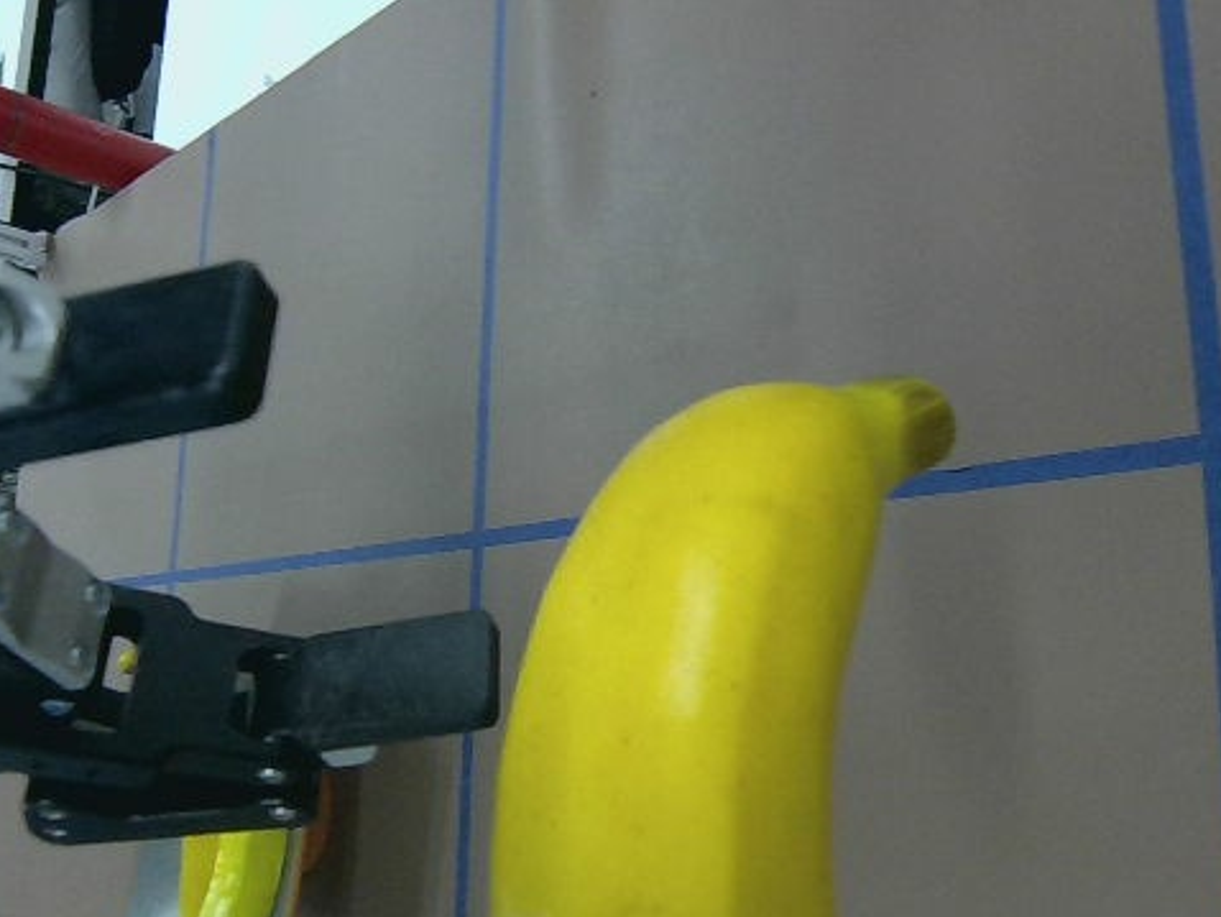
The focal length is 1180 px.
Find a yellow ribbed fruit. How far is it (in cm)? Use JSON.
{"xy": [665, 908], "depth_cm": 12.8}
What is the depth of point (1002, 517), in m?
0.479
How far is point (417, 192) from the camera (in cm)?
88.8
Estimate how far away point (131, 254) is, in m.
1.333
